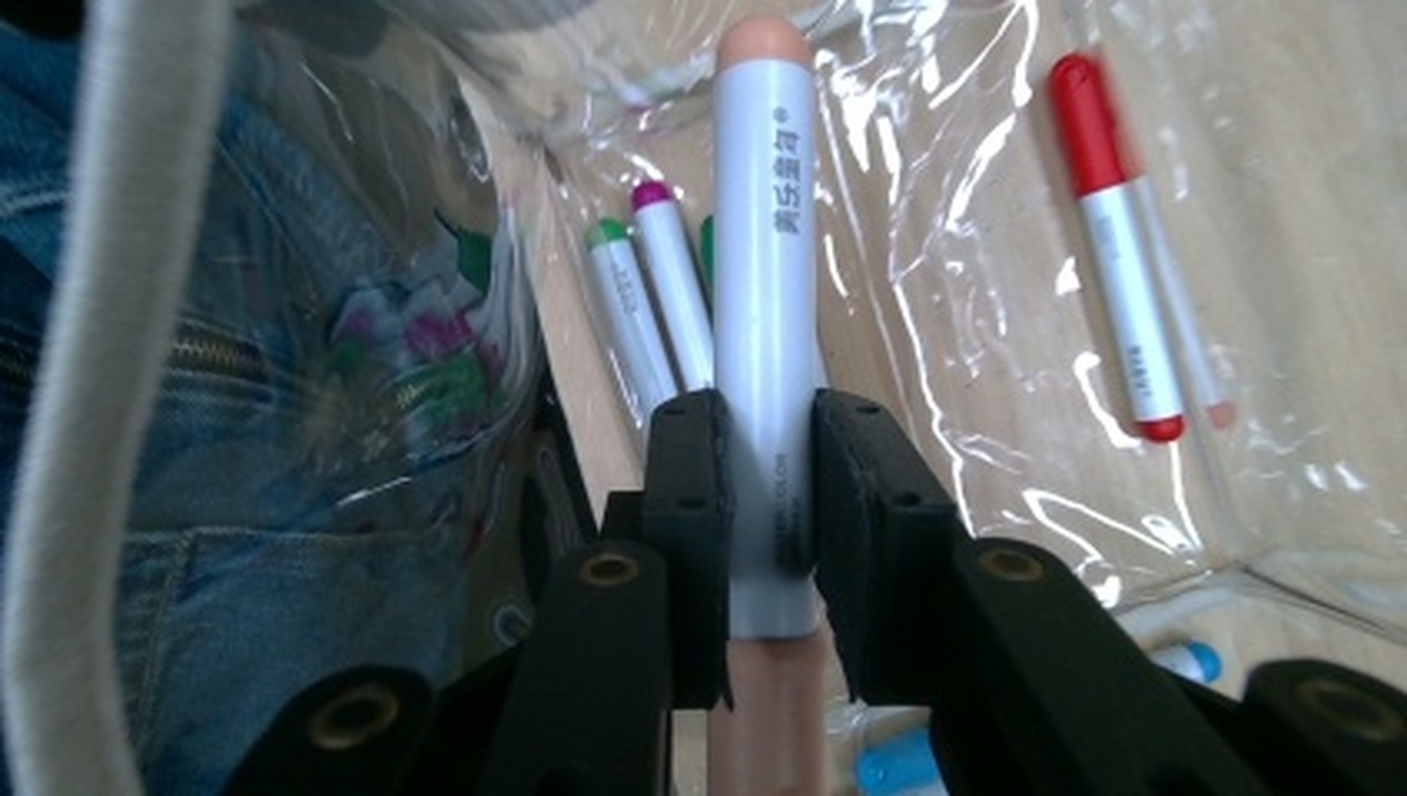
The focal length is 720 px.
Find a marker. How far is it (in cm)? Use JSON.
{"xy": [1086, 124], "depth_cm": 24.0}
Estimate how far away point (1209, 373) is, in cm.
25.7
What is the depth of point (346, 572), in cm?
24.4
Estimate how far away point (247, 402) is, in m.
0.22
